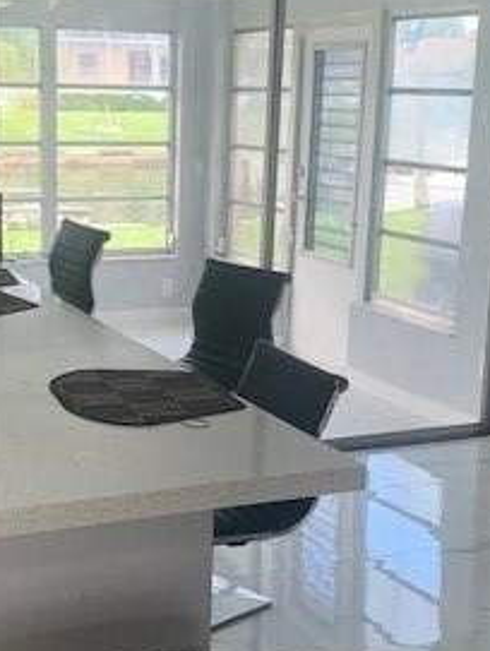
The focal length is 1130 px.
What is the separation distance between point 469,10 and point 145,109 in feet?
5.27

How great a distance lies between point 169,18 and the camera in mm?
4616

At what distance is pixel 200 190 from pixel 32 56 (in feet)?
3.20

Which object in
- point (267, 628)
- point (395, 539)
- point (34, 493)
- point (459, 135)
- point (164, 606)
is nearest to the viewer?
point (34, 493)

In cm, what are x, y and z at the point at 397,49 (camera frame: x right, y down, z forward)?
(70, -128, 535)

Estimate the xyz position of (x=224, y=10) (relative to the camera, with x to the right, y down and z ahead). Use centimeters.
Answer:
(-9, -131, 472)

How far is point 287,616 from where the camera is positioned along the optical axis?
3457mm

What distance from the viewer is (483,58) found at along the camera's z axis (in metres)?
5.31

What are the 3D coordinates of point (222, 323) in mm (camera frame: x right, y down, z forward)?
(-71, -7, 3355)

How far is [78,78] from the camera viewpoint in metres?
4.44

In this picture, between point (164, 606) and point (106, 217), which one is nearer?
point (164, 606)

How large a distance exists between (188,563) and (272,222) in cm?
305

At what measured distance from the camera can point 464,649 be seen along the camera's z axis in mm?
3310

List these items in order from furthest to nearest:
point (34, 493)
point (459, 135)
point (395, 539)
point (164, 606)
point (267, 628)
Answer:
point (459, 135) > point (395, 539) > point (267, 628) > point (164, 606) > point (34, 493)

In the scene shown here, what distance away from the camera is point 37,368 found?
8.01 feet

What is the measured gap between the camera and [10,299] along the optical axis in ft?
10.7

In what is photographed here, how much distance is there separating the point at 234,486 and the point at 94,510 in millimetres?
233

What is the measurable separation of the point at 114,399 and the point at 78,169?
2.52 meters

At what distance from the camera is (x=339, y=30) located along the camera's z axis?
5192mm

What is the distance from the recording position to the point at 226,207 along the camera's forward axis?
492cm

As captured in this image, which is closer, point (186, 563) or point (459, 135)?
point (186, 563)

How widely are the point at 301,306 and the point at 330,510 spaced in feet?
4.81

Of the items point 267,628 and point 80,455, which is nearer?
point 80,455
